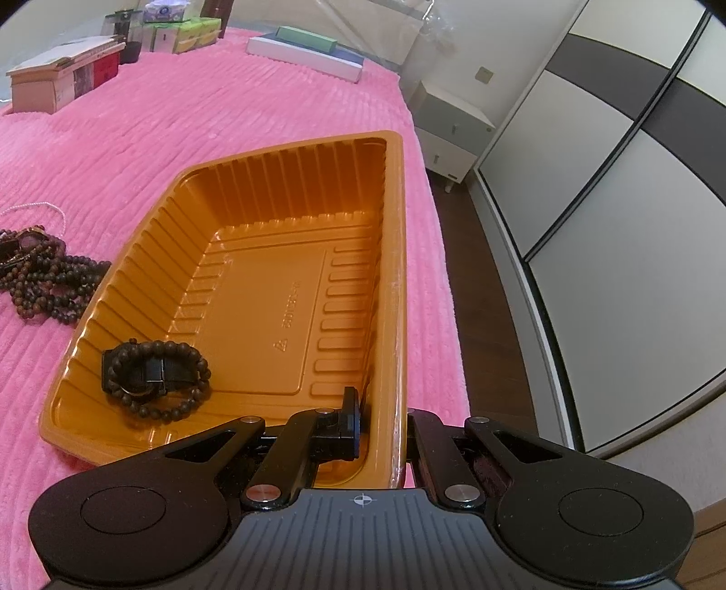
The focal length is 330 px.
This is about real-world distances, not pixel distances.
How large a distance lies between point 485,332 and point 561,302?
1.037 ft

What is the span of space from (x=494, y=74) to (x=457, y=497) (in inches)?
81.38

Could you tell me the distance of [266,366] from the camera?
7.16 inches

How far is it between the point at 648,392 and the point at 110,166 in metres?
1.226

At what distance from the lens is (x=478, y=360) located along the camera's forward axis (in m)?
1.085

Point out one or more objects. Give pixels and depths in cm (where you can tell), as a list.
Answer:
- wooden box (59, 76)
- orange plastic tray (150, 253): 21.4 cm
- thin pale chain (45, 204)
- white nightstand (448, 132): 145.5 cm
- pink bedspread (181, 118): 39.9 cm
- wardrobe (612, 181): 91.0 cm

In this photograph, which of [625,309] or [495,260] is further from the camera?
[495,260]

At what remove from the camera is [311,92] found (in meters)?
0.621

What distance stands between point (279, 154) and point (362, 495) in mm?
228

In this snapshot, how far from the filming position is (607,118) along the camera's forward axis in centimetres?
90.7

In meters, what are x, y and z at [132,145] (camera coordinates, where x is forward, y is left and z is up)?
(0.326, 0.303, 0.220)

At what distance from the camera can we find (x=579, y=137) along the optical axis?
1.066 m

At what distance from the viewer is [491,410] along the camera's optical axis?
0.984 metres

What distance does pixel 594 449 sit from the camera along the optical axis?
792 millimetres

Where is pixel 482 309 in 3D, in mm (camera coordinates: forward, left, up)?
(1251, -452, 18)

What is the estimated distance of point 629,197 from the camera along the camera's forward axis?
83.3 centimetres

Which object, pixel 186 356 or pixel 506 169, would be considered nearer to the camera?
pixel 186 356

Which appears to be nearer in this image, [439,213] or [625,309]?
[625,309]
